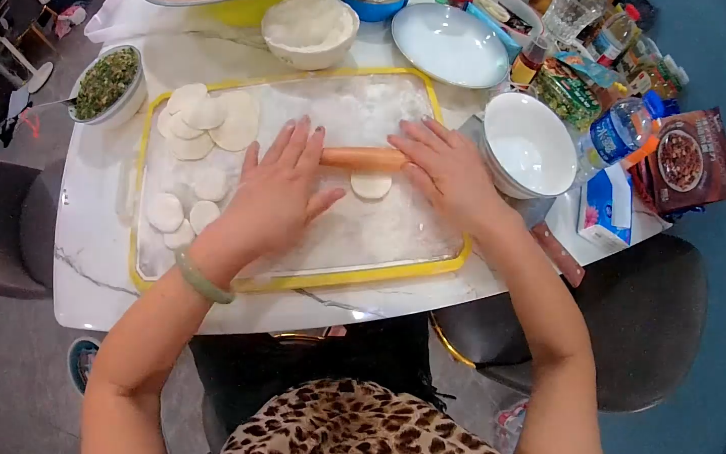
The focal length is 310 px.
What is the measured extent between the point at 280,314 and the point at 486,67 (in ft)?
1.576

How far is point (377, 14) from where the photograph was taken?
16.91 inches

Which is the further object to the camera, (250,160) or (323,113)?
(323,113)

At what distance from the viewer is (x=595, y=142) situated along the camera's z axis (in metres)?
0.307

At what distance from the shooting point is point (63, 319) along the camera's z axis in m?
0.291

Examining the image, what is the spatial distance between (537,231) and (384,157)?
0.798 ft

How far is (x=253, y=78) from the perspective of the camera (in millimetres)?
396

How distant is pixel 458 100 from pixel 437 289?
27.5 centimetres

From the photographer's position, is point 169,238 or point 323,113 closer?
point 169,238

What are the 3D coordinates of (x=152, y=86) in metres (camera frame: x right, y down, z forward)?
(-0.342, -0.232, 0.386)

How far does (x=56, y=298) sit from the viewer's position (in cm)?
29.6

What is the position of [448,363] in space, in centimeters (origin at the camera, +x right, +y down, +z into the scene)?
(34.4, 52.9, 109.6)

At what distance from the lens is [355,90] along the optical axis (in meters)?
0.403

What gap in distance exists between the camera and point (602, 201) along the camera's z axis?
0.375m

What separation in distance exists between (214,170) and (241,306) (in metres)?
0.170

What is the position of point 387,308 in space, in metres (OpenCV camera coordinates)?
(0.031, 0.098, 0.363)

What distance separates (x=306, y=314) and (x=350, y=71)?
33.7 cm

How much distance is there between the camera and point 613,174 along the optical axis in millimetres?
345

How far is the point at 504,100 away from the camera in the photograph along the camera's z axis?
1.133 ft

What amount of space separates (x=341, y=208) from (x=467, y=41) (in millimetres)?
360
